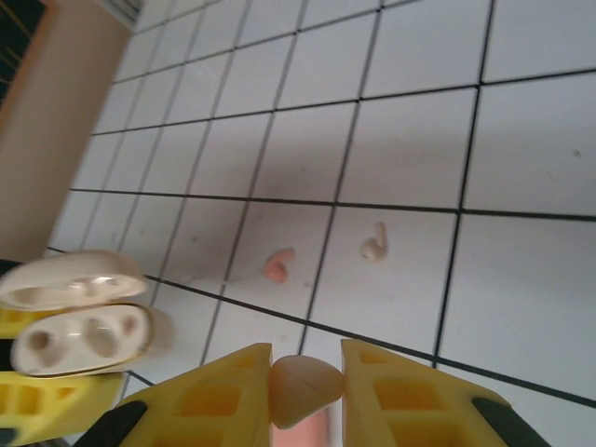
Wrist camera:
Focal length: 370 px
1. What's the camera's distance to pixel (541,108) (centimetres)?
About 24.4 cm.
2. What's the camera's distance to pixel (308,69) (centimetres)?
About 38.0 cm.
3. What's the camera's distance to pixel (96,160) (centimetres)?
About 58.7 cm.
4. What's the camera's distance to pixel (383,344) (centimetres)?
About 25.4 cm.
5. What's the camera's distance to pixel (388,109) (centimetres)?
About 31.1 cm.
6. What's the camera's distance to pixel (517,386) (centimetres)?
About 20.6 cm.
